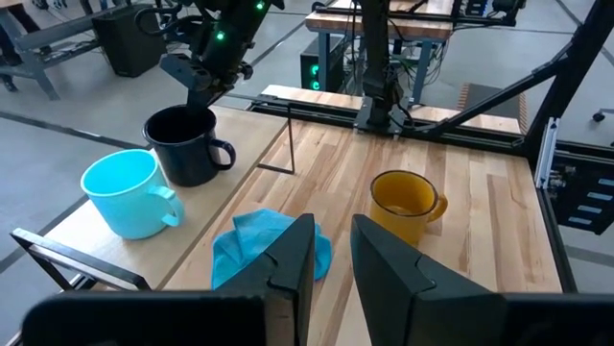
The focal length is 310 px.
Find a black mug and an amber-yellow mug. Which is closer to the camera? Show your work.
Black mug: at (179, 133), depth: about 47.5 cm
Amber-yellow mug: at (408, 205), depth: about 59.0 cm
Depths: 47.5 < 59.0
Closer to the camera: black mug
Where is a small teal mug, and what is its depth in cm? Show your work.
Location: (139, 206)
Edges: (108, 156), (154, 233)
Apparent span = sqrt((154 - 108)^2 + (233 - 156)^2) = 90 px
Physical span: about 11.4 cm
Depth = focal length * physical span / apparent span = 310 * 11.4 / 90 = 39.3 cm
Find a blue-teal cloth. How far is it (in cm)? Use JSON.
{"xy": [261, 225], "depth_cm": 56.5}
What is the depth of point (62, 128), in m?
2.58
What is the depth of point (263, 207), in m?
0.65
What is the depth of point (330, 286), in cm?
51.1
